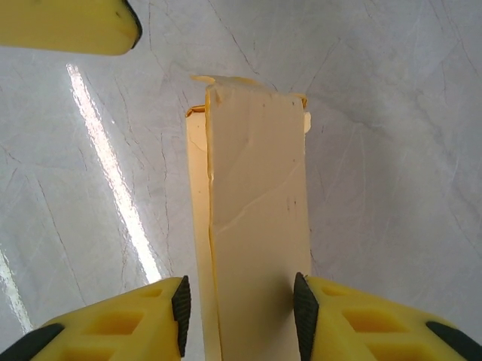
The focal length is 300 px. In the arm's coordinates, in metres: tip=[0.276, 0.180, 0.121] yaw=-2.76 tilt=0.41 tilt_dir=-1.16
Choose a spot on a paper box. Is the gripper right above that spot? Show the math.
Paper box: pixel (256, 226)
Where the gripper would land: (242, 293)
Error right in the image: about 0.005 m
Error up in the image: about 0.023 m
Image right, in the arm's axes = (cos(yaw), sin(yaw)) = (cos(-2.76), sin(-2.76)) = (-0.928, -0.372)
Image up, in the arm's axes = (-sin(yaw), cos(yaw)) = (0.372, -0.928)
Move = error right * image right + error up * image up = 0.005 * (-0.928, -0.372) + 0.023 * (0.372, -0.928) = (0.004, -0.023) m
Goal = tip + move = (0.276, 0.180) + (0.004, -0.023) = (0.280, 0.157) m
Distance to move = sqrt(0.004^2 + (-0.023)^2) = 0.023 m
Lined up (within 0.02 m)? 0.023 >= 0.02, so no
